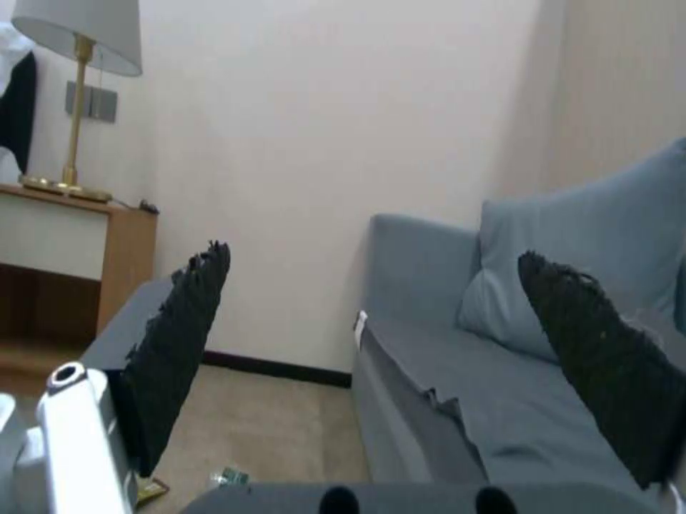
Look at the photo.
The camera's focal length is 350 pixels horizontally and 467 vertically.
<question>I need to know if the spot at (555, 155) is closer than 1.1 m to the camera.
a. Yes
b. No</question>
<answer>b. No</answer>
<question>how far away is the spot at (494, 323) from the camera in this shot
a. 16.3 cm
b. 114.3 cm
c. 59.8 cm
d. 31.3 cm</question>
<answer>b. 114.3 cm</answer>
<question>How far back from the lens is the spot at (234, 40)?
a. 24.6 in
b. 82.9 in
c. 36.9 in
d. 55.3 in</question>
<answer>d. 55.3 in</answer>
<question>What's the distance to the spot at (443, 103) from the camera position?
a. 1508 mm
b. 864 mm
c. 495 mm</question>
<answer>a. 1508 mm</answer>
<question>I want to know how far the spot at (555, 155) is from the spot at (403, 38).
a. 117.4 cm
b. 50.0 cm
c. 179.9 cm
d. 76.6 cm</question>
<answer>d. 76.6 cm</answer>
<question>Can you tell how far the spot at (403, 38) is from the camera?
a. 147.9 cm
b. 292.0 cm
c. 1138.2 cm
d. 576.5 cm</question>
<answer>a. 147.9 cm</answer>
